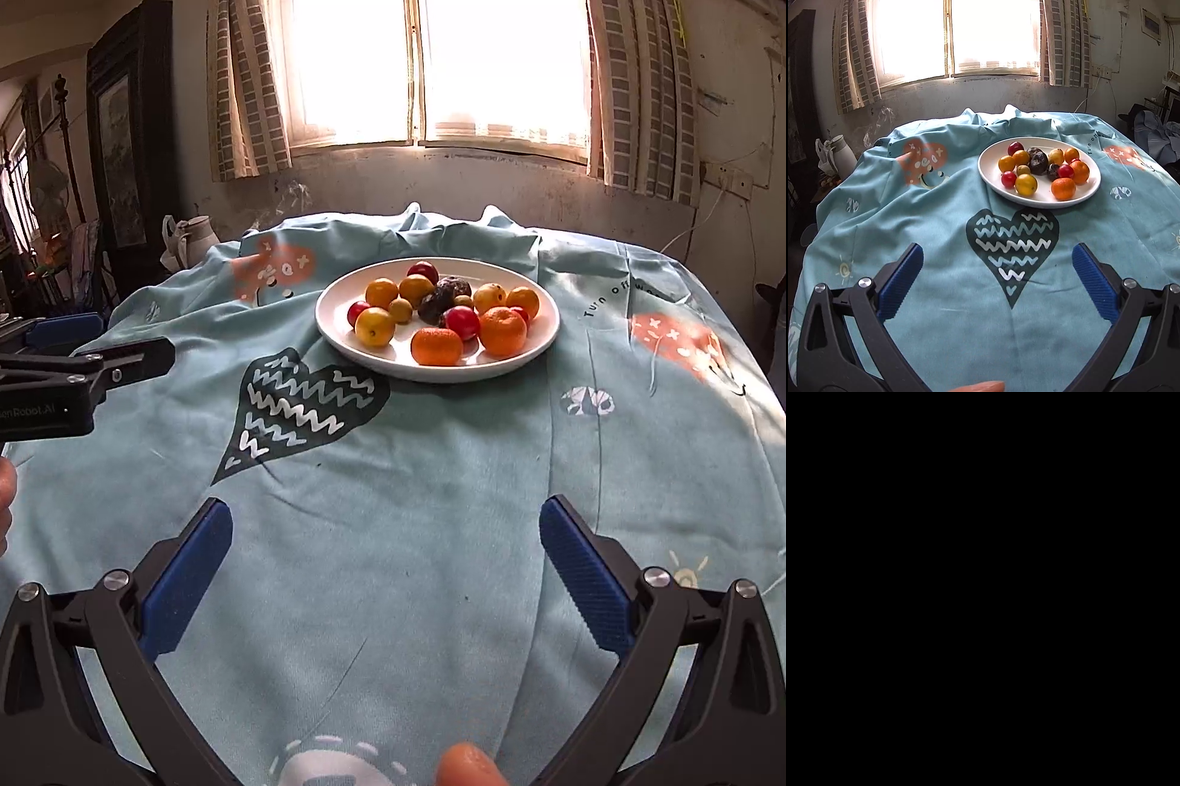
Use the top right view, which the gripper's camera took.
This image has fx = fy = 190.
Which of pixel (1117, 119) and the fruit plate located at (1093, 189) is at the greater distance from the camera? -> Pixel (1117, 119)
Distance from pixel (1117, 119) to the fruit plate located at (1093, 189)? -> Approx. 128.5cm
what is distance of pixel (1137, 189) to the camera -> Approx. 30.5cm
Answer this for the image: pixel (1100, 149) closer to the camera than pixel (904, 129)? Write 1 for yes and 0 for no. -> 1
What's the distance between pixel (1032, 77) and pixel (1046, 110)? -> Approx. 25.5cm
What distance separates pixel (1046, 110) from the camera? -> Approx. 111.1cm
Pixel (1032, 77) and pixel (999, 207): which of them is farther from the lens? -> Pixel (1032, 77)
